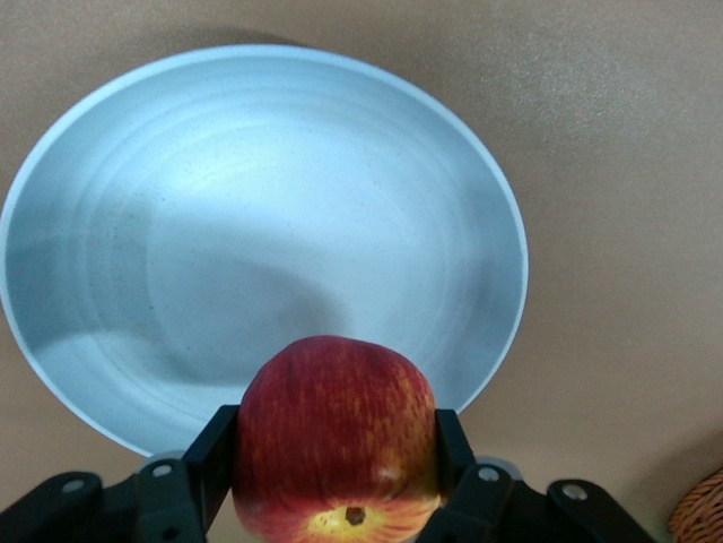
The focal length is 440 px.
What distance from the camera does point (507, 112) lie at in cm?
17.2

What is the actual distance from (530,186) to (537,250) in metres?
0.034

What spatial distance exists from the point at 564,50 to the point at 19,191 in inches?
7.61

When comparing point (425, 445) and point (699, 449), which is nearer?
point (425, 445)

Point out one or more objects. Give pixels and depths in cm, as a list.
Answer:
- red apple (337,436): 11.8 cm
- light blue plate (225,225): 17.4 cm

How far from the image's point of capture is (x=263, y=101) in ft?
0.486

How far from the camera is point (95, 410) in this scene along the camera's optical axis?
0.616 ft

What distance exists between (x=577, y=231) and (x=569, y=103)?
6.0 cm

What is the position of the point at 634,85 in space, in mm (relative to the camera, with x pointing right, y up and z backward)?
(108, 76, -173)

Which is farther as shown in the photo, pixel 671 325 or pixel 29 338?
pixel 671 325

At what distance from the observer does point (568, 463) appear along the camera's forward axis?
304 millimetres

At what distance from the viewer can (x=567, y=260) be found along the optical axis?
8.39 inches

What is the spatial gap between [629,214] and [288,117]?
6.38 inches

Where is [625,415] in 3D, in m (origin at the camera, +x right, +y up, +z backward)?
(0.170, -0.091, -0.284)

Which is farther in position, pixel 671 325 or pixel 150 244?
pixel 671 325

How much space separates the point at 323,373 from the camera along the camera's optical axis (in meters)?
0.132

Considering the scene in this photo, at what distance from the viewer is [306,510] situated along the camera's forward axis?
0.384 feet

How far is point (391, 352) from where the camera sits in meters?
0.150
